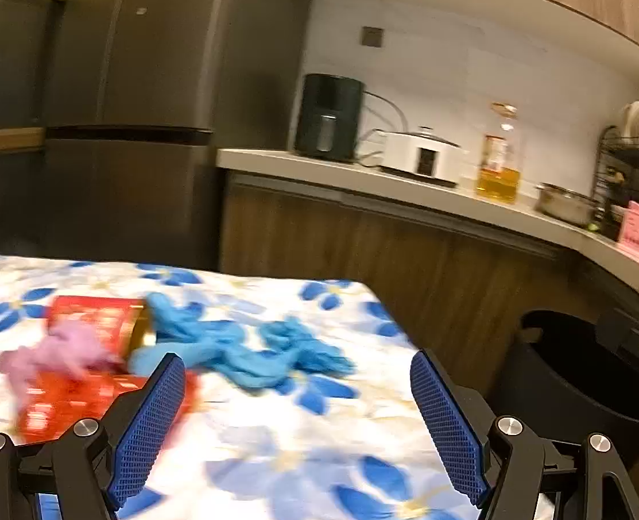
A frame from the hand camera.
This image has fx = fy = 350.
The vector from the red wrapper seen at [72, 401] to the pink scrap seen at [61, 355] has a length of 0.029 m.
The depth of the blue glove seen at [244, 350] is 0.279 m.
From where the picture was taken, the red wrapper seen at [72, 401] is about 0.125 m away.
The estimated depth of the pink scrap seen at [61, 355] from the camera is 0.140 m.
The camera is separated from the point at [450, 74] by 1.167 m.
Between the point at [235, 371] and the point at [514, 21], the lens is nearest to the point at [235, 371].
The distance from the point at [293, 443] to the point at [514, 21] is 1.516 m.
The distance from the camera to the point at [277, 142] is 1.250 m.
